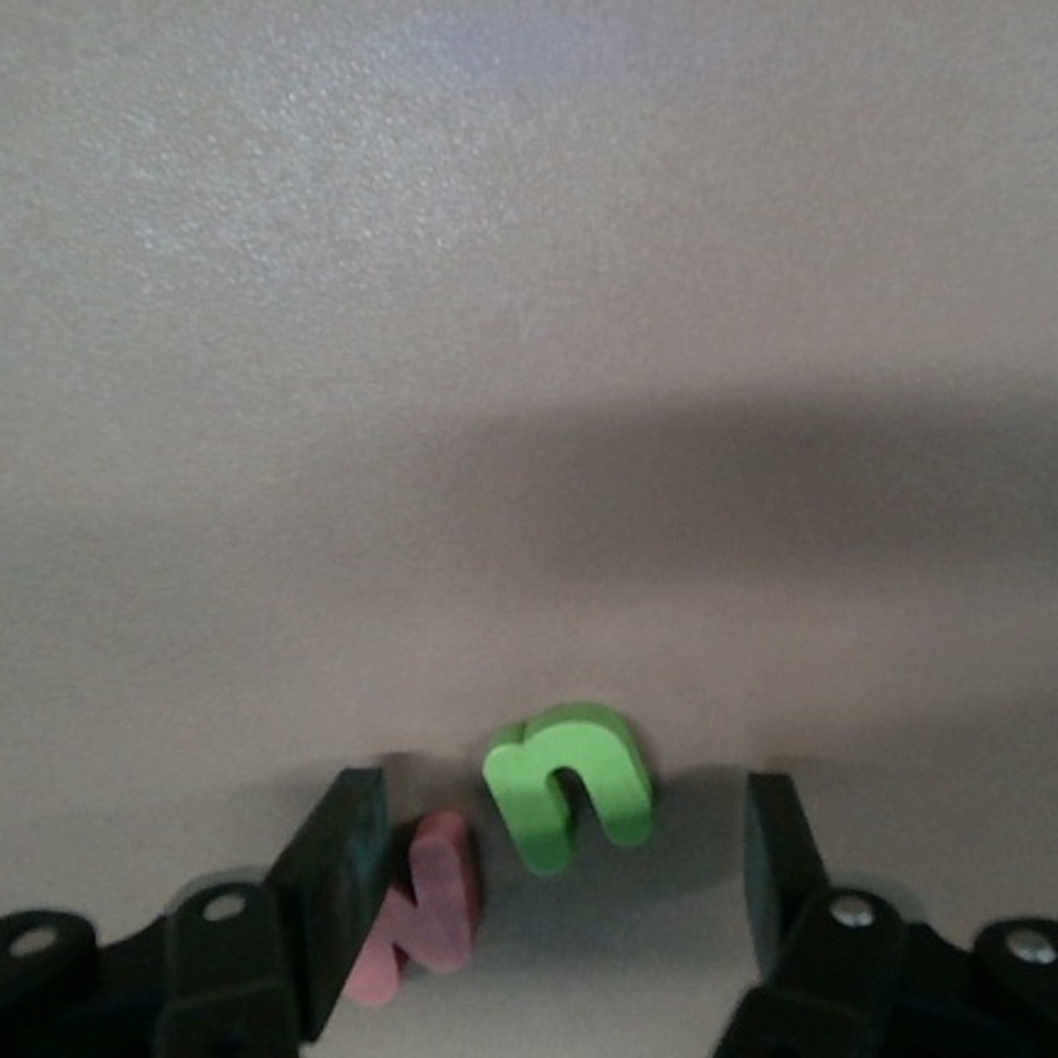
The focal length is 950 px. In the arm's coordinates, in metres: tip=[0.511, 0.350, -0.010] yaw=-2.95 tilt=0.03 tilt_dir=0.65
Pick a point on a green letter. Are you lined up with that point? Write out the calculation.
Green letter: at (571, 740)
Spot straight below the gripper: (570, 819)
Gap right in the image ≈ 0.001 m
Gap up in the image ≈ 0.018 m
Image right, in the arm's axes = (cos(yaw), sin(yaw)) = (cos(-2.95), sin(-2.95)) = (-0.982, -0.190)
Image up, in the arm's axes = (-sin(yaw), cos(yaw)) = (0.190, -0.982)
Move = gap right × image right + gap up × image up = 0.001 × (-0.982, -0.190) + 0.018 × (0.190, -0.982) = (0.002, -0.018) m
Target = tip + move = (0.511, 0.350) + (0.002, -0.018) = (0.513, 0.332) m
Length of the move = √(0.002² + (-0.018)²) = 0.018 m
Lined up (within 0.02 m)? 0.018 < 0.02, so yes
